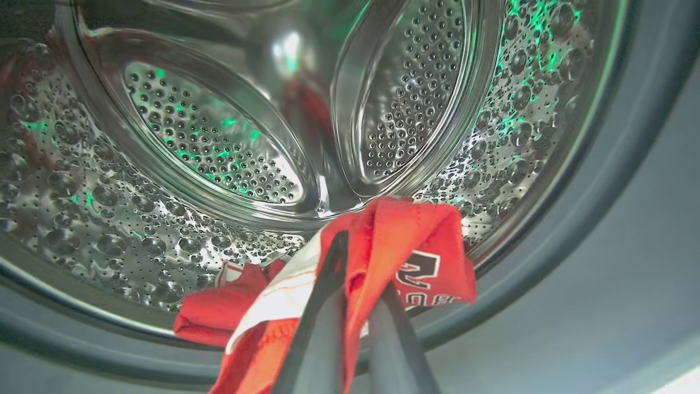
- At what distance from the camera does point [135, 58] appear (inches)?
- 11.6 inches.
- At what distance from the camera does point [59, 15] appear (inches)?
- 9.2 inches.
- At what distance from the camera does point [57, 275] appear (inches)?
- 5.2 inches.
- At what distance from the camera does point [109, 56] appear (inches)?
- 11.0 inches.
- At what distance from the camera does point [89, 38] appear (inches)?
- 10.3 inches.
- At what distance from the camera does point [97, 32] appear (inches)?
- 10.4 inches.
